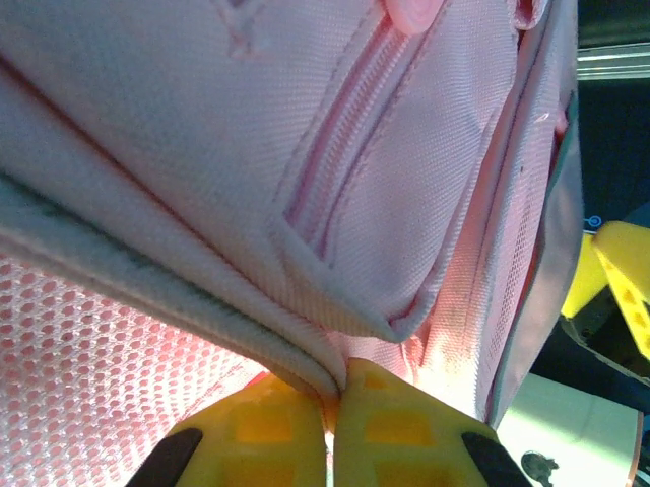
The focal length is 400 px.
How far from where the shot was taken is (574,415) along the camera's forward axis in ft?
1.625

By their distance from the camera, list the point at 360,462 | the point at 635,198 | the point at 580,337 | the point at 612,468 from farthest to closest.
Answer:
the point at 635,198, the point at 612,468, the point at 580,337, the point at 360,462

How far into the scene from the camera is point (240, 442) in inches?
2.37

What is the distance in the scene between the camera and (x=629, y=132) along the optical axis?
0.620m

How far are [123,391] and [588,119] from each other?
0.787 metres

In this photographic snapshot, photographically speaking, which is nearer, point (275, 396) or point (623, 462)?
point (275, 396)

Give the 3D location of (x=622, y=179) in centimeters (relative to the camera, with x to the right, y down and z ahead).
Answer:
(47.3, -10.2, 62.2)

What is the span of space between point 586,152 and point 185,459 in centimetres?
77.5

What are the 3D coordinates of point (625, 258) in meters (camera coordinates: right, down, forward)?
(0.134, 0.007, 0.175)

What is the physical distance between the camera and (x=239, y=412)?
6.9 cm

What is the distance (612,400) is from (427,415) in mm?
716

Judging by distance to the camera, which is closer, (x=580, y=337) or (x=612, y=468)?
(x=580, y=337)

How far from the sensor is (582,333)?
10.00 inches

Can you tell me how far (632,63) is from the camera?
60.5cm

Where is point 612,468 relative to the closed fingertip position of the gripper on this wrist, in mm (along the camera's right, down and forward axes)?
(332, 227, 361)

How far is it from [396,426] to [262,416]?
23 mm

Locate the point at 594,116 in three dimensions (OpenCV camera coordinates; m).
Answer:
(0.449, -0.211, 0.651)

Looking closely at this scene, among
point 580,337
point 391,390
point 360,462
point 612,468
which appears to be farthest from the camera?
point 612,468

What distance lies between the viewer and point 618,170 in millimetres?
626

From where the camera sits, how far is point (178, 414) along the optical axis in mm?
98

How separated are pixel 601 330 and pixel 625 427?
347 mm

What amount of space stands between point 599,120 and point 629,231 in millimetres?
596

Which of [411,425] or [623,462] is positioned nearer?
[411,425]

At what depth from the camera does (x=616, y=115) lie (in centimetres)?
63.2

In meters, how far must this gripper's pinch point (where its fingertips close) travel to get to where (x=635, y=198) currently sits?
0.715

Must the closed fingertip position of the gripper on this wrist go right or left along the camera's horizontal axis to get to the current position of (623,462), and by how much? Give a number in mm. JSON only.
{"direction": "right", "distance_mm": 345}

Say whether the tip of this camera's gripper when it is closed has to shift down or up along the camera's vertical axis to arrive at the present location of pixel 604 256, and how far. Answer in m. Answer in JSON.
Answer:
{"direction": "up", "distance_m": 0.028}
